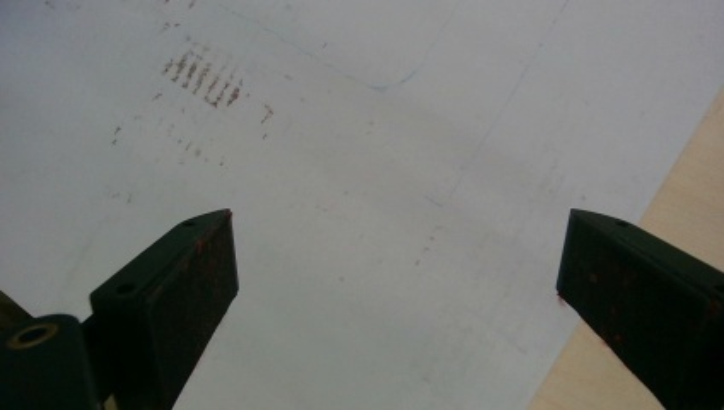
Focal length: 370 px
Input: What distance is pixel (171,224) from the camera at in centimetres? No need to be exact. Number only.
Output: 33
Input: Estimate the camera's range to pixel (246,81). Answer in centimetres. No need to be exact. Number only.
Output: 34
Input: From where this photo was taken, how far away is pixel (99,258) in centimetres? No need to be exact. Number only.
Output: 33
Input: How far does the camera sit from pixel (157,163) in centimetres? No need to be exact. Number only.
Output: 34
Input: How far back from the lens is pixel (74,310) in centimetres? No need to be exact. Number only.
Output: 33
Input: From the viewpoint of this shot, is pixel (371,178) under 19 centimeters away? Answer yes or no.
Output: No.
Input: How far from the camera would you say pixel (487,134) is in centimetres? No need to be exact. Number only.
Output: 31
